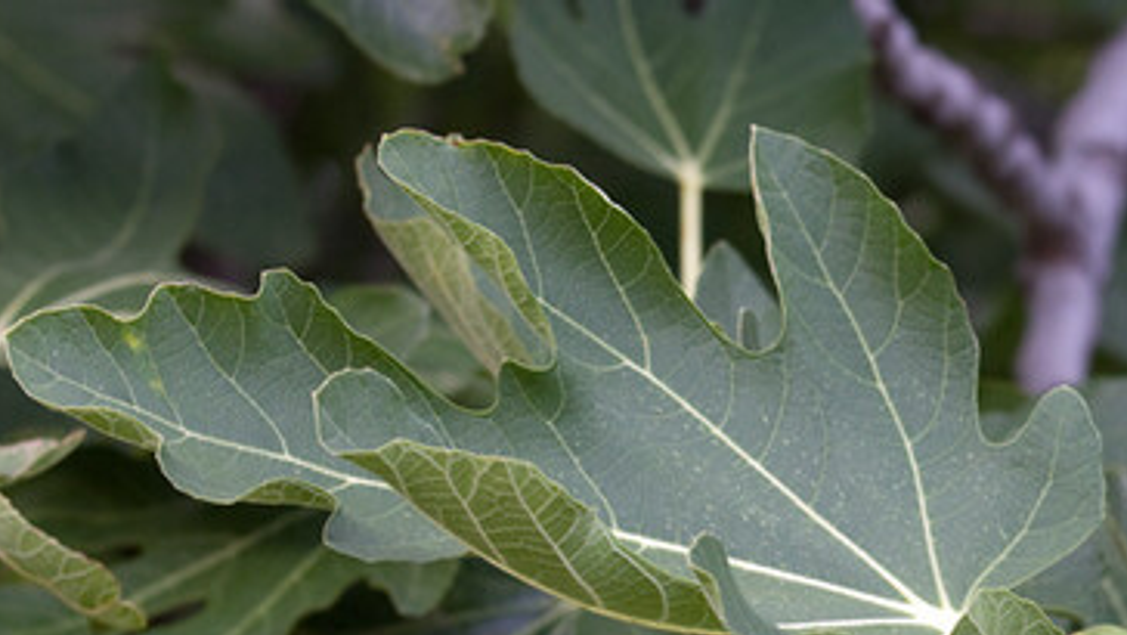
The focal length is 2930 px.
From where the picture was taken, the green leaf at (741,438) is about fifty-nine centimetres away.
